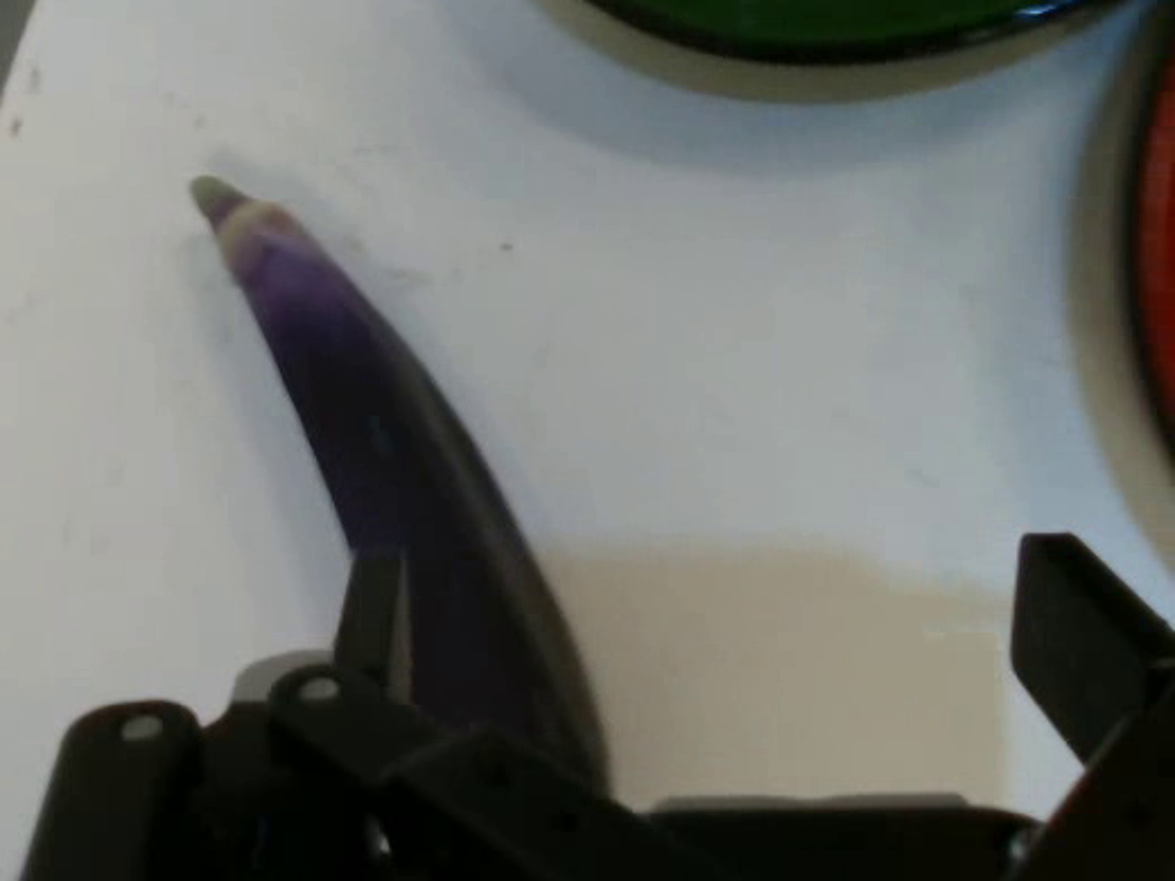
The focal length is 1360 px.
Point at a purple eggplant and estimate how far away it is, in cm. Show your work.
Position in the image: (410, 480)
Endpoints: (337, 510), (476, 450)
Span in the image = √((476 - 337)² + (510 - 450)²) = 151 px
Actual span ≈ 4.0 cm
Depth = focal length · actual span / span in the image = 1360 · 4.0 / 151 = 36.0 cm
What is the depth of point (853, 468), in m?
0.335
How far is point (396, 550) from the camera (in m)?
0.333
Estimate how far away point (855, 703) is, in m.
0.326
